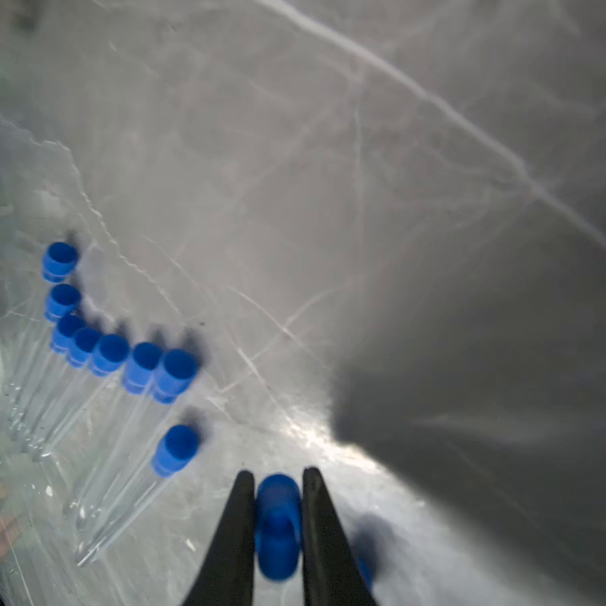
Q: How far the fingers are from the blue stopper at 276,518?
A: about 12 millimeters
